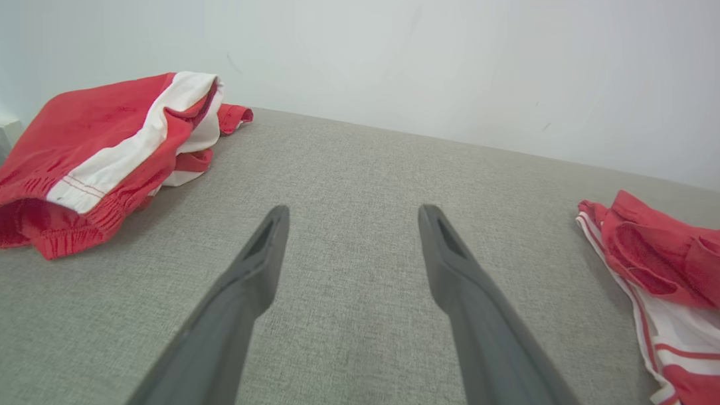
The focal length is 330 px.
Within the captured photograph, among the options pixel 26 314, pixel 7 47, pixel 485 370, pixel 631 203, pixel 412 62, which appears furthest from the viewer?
pixel 7 47

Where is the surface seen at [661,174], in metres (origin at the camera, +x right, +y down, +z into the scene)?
(0.559, -0.051, 0.586)

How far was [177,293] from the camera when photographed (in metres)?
0.189

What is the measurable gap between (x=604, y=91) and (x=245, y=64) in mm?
620

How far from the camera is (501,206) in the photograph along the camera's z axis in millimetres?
293

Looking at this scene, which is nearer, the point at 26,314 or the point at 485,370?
the point at 485,370

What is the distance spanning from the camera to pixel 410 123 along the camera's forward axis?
1.956 ft

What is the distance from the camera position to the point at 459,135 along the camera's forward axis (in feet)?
1.959

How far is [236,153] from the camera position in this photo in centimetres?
32.4

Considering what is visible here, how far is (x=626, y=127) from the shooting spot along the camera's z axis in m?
0.555

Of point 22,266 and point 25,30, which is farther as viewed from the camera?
point 25,30

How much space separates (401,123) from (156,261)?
0.485 m

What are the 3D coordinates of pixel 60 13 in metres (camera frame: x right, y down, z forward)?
(-0.567, -0.359, 0.563)

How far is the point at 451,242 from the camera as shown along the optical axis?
0.091 m

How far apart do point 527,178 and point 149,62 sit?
0.677m

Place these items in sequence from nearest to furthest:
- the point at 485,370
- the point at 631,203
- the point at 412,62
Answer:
1. the point at 485,370
2. the point at 631,203
3. the point at 412,62

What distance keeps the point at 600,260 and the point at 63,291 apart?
37.3 centimetres

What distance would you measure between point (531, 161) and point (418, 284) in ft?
0.909

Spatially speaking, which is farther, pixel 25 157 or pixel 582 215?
pixel 582 215

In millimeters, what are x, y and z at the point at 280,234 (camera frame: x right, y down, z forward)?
(-23, 9, 93)

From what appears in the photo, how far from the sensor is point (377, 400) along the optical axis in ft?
0.516

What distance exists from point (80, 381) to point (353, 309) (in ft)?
0.476

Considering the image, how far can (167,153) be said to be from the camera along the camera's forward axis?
0.215 meters
